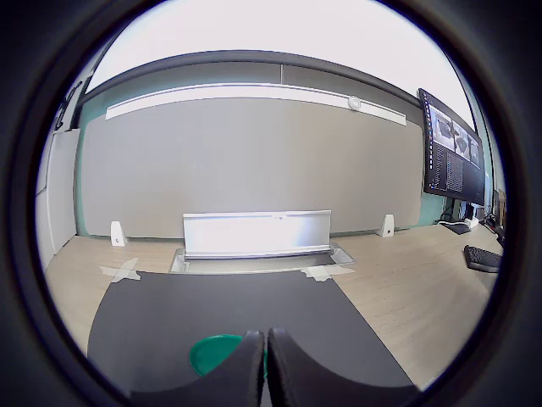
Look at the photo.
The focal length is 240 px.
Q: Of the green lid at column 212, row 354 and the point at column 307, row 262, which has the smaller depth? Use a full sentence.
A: For the green lid at column 212, row 354 versus the point at column 307, row 262, closer to the camera is the green lid at column 212, row 354.
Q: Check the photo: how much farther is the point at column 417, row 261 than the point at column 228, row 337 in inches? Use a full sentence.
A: The point at column 417, row 261 is more remote from the camera than the point at column 228, row 337 by 7.5 inches.
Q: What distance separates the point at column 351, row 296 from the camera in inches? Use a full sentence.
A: The depth at the point at column 351, row 296 is 12.9 inches.
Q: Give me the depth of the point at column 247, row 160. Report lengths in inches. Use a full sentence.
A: The range from the camera to the point at column 247, row 160 is 18.3 inches.
